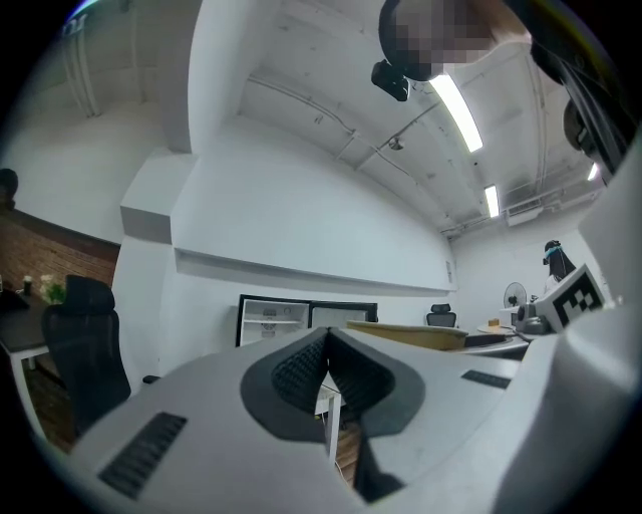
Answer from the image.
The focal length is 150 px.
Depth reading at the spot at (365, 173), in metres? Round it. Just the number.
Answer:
2.1
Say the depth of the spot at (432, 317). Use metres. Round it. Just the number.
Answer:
2.5
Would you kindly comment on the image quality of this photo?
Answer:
The photo has strong fisheye distortion with dark corners, and one area at the top is pixelated.
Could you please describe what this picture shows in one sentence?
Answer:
A fisheye view shows a white-walled office with desks, dark office chairs, a fan, a low cabinet and ceiling lights, with a dark gripper in the foreground and a person's blurred face at the top.
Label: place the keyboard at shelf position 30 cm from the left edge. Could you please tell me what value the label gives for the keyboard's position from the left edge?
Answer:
The label gives 30 cm.
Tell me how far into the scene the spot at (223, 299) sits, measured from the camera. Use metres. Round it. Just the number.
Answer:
1.0
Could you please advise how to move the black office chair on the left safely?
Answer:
Please hold it by its backrest and move it slowly, keeping it clear of the nearby desk.
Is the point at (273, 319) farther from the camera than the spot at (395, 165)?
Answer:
No
